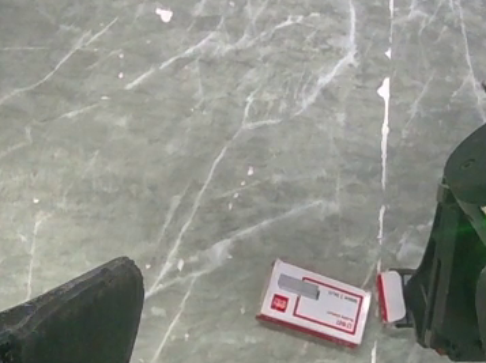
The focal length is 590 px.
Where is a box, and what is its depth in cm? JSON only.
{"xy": [313, 303], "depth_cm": 37.9}
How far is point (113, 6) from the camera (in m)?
0.423
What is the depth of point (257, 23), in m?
0.459
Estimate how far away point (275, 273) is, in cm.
37.8
